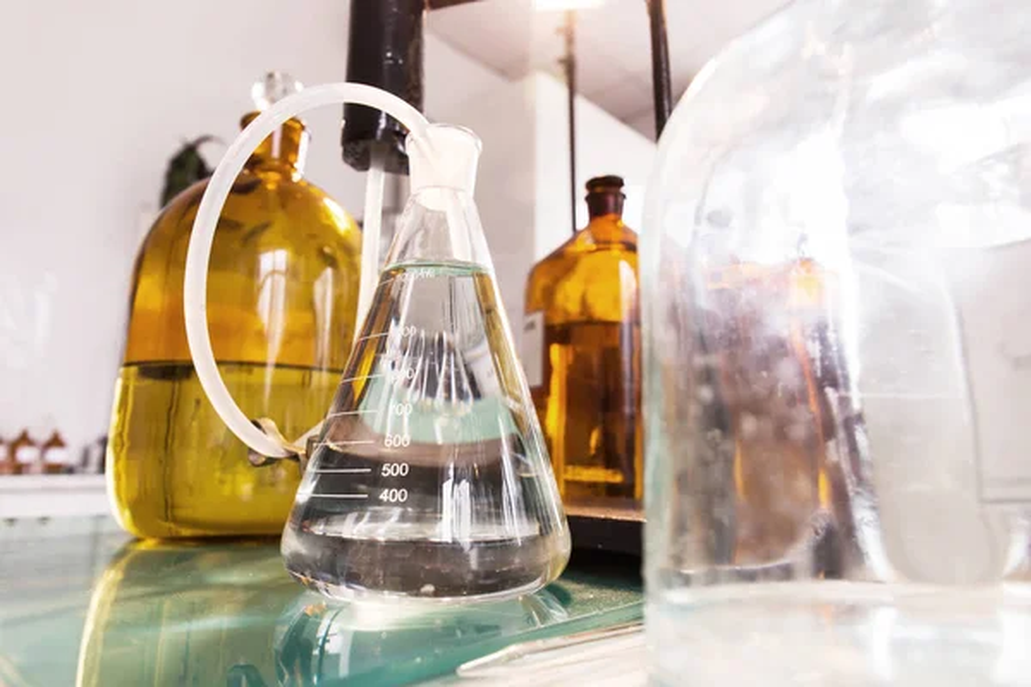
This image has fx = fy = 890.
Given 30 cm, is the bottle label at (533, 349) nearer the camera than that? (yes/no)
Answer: no
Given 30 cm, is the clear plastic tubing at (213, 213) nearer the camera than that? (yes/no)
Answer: no
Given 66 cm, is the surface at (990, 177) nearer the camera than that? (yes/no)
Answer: yes
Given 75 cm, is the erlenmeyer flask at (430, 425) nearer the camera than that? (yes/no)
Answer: yes
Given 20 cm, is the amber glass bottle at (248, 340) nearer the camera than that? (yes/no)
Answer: no
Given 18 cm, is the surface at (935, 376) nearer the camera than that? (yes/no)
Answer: no
